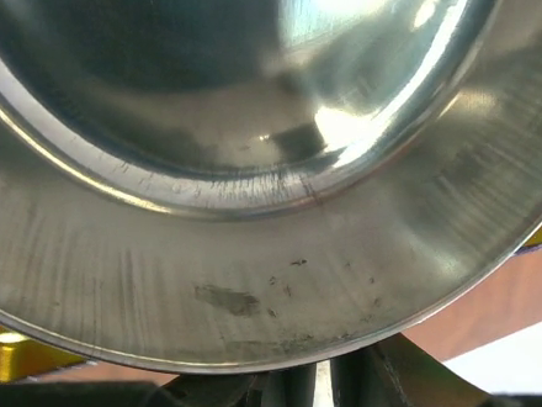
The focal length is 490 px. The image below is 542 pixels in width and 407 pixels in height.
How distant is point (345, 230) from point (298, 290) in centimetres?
2.0

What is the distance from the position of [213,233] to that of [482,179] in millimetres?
64

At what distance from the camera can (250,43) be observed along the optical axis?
0.376 feet

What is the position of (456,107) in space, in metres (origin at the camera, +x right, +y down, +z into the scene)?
(0.046, -0.024, 0.118)

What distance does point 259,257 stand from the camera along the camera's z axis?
0.352 feet

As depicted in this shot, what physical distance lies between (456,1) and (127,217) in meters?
0.091

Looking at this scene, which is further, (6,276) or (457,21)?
(457,21)

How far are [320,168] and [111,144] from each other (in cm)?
4.8

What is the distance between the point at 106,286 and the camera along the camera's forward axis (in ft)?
0.315

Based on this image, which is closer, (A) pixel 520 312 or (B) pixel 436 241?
(B) pixel 436 241

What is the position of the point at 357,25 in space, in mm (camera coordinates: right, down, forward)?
(21, -42, 116)

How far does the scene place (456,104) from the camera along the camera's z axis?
118 millimetres

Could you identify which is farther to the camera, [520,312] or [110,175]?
[520,312]

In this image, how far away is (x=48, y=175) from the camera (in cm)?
10.6

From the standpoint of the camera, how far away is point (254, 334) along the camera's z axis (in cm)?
9.4

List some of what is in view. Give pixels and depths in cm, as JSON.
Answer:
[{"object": "metal scoop", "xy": [230, 125], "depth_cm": 11.7}]

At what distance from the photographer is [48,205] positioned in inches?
4.03

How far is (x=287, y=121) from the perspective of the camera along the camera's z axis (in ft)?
0.392
